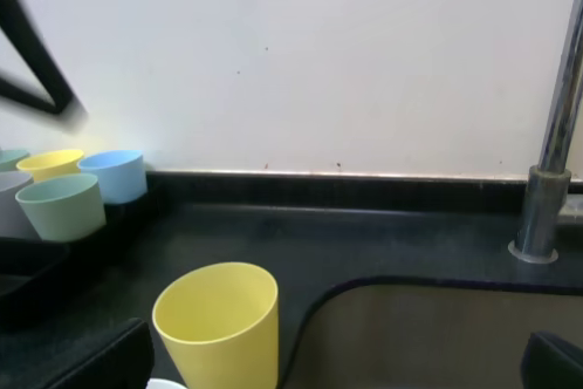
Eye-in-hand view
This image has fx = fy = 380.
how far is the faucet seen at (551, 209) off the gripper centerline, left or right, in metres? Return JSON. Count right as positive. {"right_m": 0.206}
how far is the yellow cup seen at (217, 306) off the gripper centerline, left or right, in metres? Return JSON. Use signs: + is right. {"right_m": -0.090}
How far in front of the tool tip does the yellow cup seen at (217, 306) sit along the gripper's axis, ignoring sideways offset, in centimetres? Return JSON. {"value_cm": 13.6}
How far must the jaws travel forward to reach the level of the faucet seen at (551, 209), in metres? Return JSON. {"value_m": 0.273}
